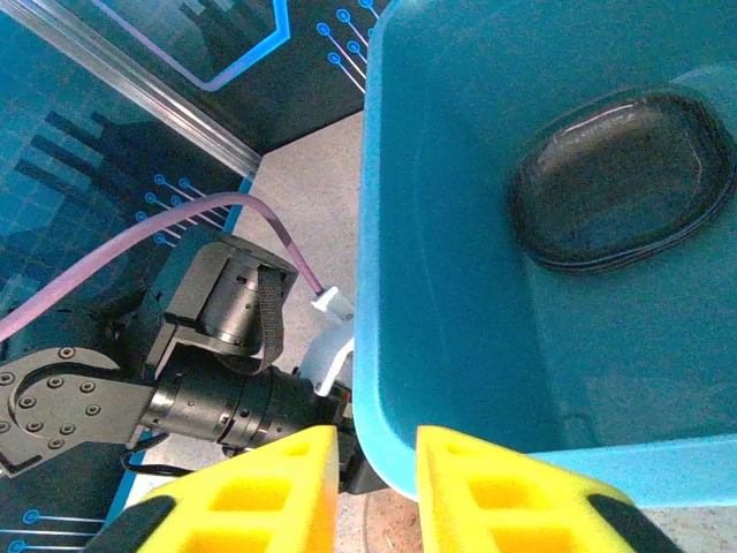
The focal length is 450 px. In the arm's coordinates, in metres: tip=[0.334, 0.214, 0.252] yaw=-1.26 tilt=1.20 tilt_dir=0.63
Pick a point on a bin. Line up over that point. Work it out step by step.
Bin: pixel (602, 375)
Where the gripper would land: (652, 541)
Error right in the picture: about 0.003 m
Error up in the picture: about 0.095 m
Picture right, in the arm's axes = (cos(yaw), sin(yaw)) = (cos(-1.26), sin(-1.26)) = (0.306, -0.952)
Picture up, in the arm's axes = (-sin(yaw), cos(yaw)) = (0.952, 0.306)
Move = error right * picture right + error up * picture up = 0.003 * (0.306, -0.952) + 0.095 * (0.952, 0.306) = (0.091, 0.026) m
New position = tip + move = (0.334, 0.214) + (0.091, 0.026) = (0.425, 0.240) m
Distance to move = sqrt(0.091^2 + 0.026^2) = 0.095 m
Lined up before moving (within 0.02 m)? 0.095 >= 0.02, so no
